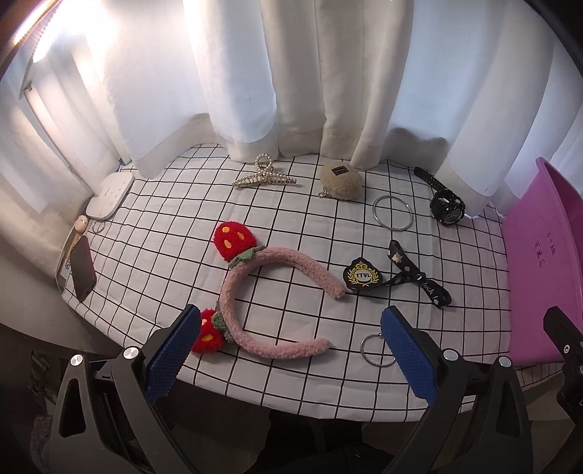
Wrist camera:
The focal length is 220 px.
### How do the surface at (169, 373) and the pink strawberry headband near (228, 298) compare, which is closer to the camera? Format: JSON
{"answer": "surface at (169, 373)"}

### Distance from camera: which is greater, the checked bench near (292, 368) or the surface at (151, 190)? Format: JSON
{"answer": "surface at (151, 190)"}

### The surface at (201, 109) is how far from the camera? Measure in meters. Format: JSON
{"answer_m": 0.388}

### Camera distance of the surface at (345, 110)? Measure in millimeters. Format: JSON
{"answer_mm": 303}

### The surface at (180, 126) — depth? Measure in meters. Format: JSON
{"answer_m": 0.401}

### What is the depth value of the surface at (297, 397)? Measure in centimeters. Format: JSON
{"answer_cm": 23.2}

